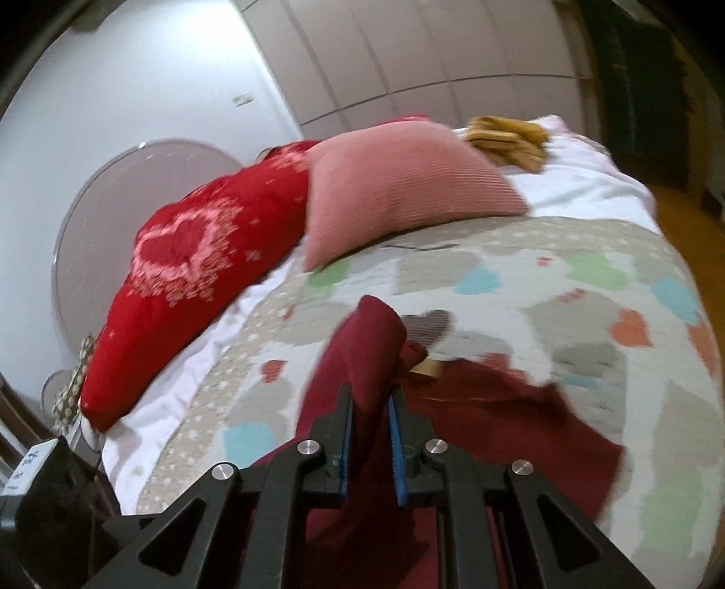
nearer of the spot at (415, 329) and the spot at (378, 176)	The spot at (415, 329).
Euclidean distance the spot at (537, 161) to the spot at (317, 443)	74.7 cm.
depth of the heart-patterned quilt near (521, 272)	33.0 cm.
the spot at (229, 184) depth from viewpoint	69.5 cm.
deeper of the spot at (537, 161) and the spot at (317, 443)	The spot at (537, 161).
